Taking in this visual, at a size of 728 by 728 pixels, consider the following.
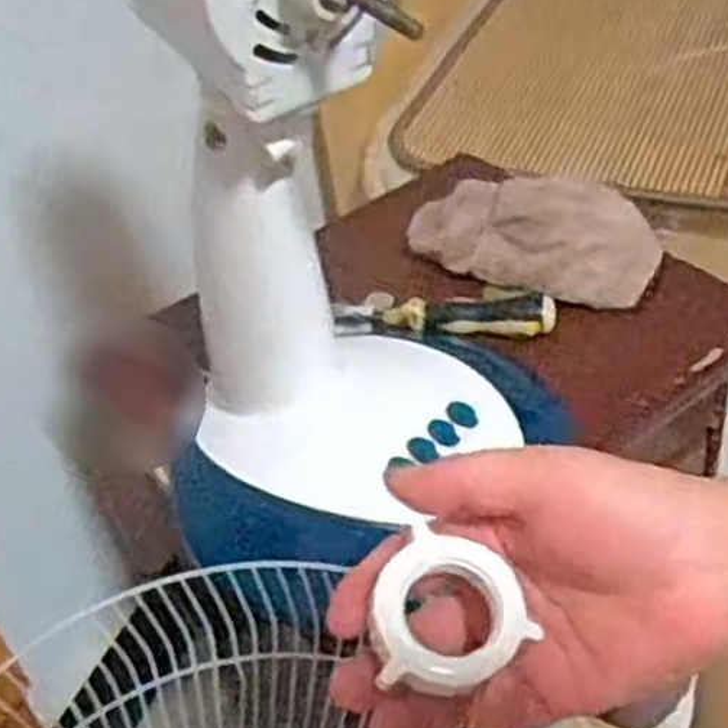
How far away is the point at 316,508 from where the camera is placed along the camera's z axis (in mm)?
595

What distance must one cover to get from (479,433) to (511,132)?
2.174ft

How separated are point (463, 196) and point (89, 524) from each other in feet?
1.546

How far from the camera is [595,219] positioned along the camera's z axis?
30.11 inches

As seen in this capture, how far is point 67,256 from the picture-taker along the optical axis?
941mm

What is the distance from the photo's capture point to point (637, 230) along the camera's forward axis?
0.766 meters

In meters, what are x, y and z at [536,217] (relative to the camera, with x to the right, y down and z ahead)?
(0.121, -0.102, 0.769)

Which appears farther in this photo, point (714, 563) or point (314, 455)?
point (314, 455)

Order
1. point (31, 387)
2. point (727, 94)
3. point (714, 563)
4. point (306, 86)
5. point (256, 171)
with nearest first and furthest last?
point (714, 563)
point (306, 86)
point (256, 171)
point (31, 387)
point (727, 94)

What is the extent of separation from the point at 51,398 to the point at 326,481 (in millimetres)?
451

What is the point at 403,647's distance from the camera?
33.2 centimetres

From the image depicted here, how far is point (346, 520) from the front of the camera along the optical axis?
23.30 inches

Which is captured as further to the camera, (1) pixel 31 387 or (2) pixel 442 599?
(1) pixel 31 387

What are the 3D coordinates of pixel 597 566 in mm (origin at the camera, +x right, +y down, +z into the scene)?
(72, 63, 333)

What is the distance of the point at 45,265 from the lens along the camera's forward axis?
36.94 inches

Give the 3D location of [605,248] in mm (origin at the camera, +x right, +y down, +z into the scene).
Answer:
(165, -79, 749)

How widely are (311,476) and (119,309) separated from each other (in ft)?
1.393

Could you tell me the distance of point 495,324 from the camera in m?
0.733

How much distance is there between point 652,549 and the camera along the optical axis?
326 mm

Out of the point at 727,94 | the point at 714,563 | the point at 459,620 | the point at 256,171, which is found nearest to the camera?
the point at 714,563

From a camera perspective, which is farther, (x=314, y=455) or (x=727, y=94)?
(x=727, y=94)

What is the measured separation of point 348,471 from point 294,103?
21.0 centimetres

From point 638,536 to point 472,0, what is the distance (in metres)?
1.305
